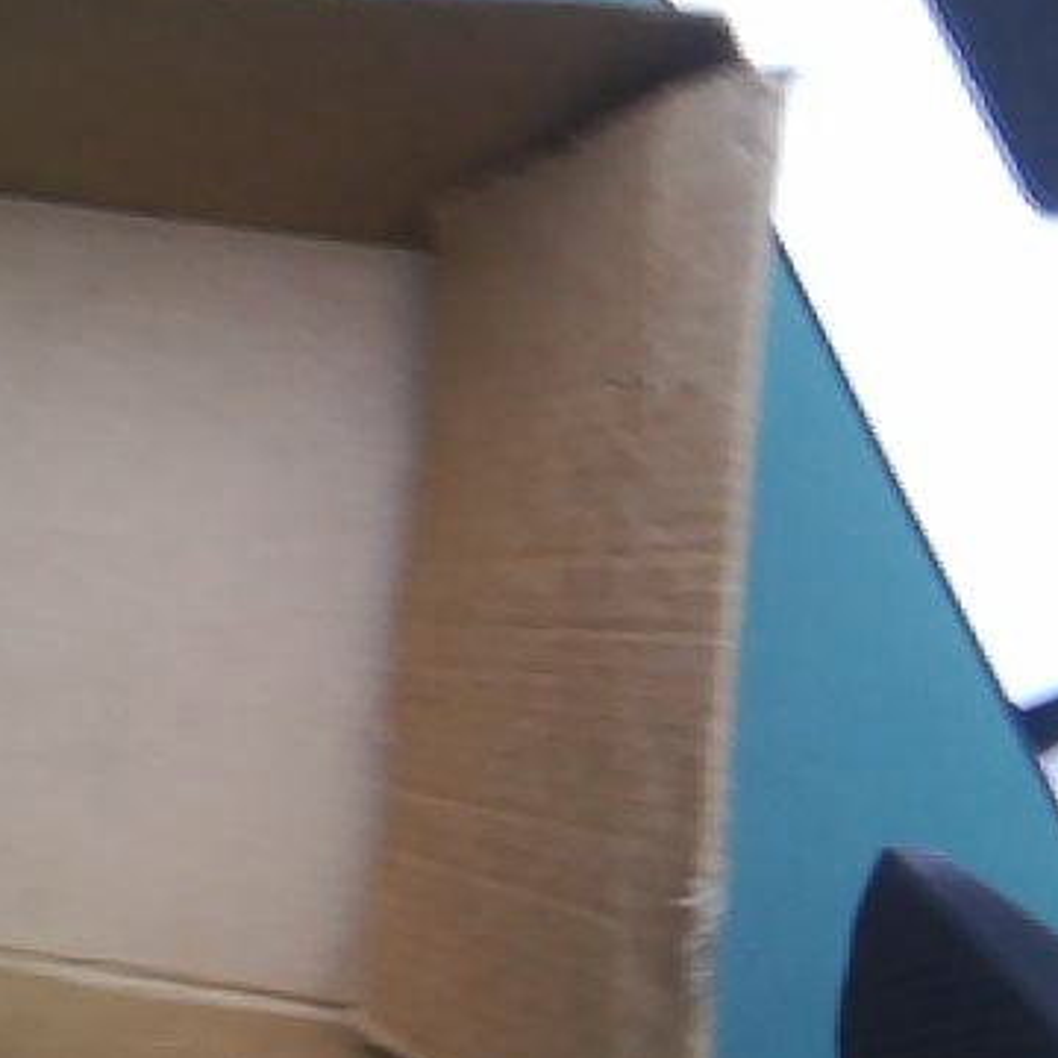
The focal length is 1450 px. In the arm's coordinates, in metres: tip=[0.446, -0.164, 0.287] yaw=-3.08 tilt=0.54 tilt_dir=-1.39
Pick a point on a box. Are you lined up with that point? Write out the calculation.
Box: pixel (107, 430)
Where the gripper would land: (422, 864)
Gap right in the image: about -0.078 m
Gap up in the image: about 0.100 m
Image right, in the arm's axes = (cos(yaw), sin(yaw)) = (cos(-3.08), sin(-3.08)) = (-0.998, -0.062)
Image up, in the arm's axes = (-sin(yaw), cos(yaw)) = (0.062, -0.998)
Move = gap right * image right + gap up * image up = -0.078 * (-0.998, -0.062) + 0.100 * (0.062, -0.998) = (0.084, -0.095) m
Goal = tip + move = (0.446, -0.164) + (0.084, -0.095) = (0.530, -0.259) m
Distance to move = sqrt(0.084^2 + (-0.095)^2) = 0.127 m
Lined up (within 0.02 m)? 0.127 >= 0.02, so no
